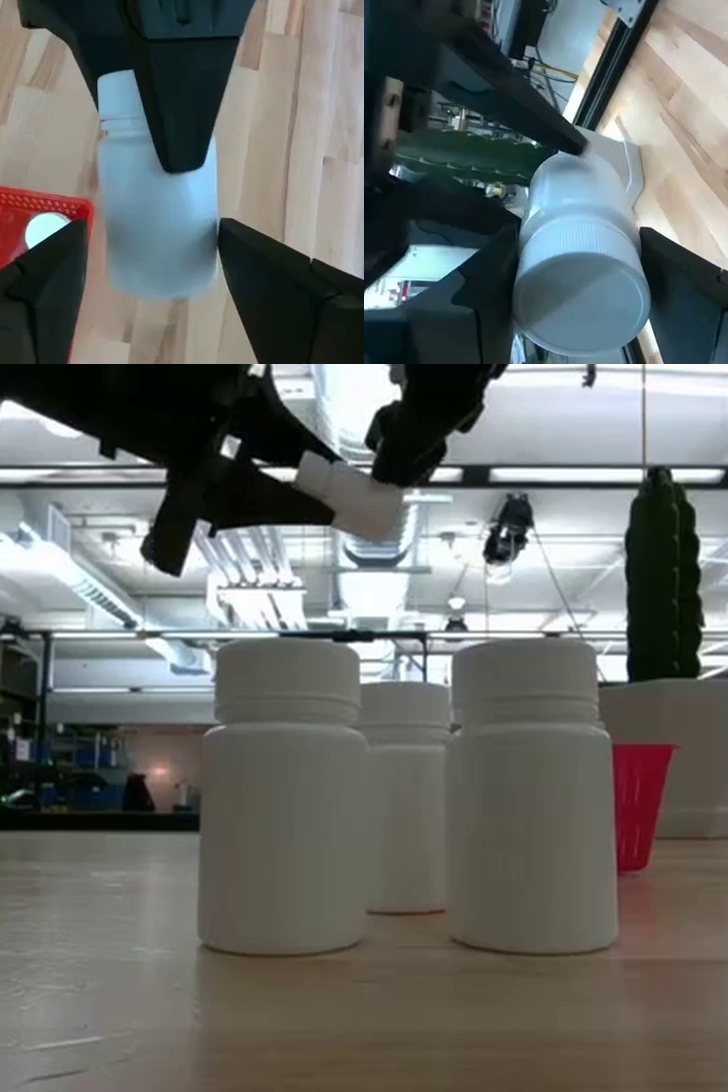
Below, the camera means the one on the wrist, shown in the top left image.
Q1. Estimate how far from the lens the bottle located at [156, 218] is. Tell me briefly.
A1. Estimated at 10.6 centimetres.

Q2. Which one is closer up, the spot at [267, 76] or the spot at [161, 89]? Tell me briefly.
A2. That's the spot at [161, 89].

Q3. Work out how far the spot at [171, 323] is from the camera's viewpoint. Tell me briefly.
A3. Somewhere near 35.6 centimetres.

Q4. How far away from the viewer does the spot at [247, 295] sit? Tell me briefly.
A4. The spot at [247, 295] sits about 9.2 centimetres away.

Q5. depth from camera for the spot at [307, 278]
Tell me briefly.
A5. Maybe 7.2 centimetres.

Q6. How far does the bottle located at [156, 218] sit from the spot at [99, 33]? Tell me briefly.
A6. The distance is about 8.2 centimetres.

Q7. Report the depth value at the spot at [99, 33]. Tell me briefly.
A7. Estimated at 13.2 centimetres.

Q8. Depth reading at the spot at [250, 87]? Tell me briefly.
A8. The depth is 39.5 centimetres.

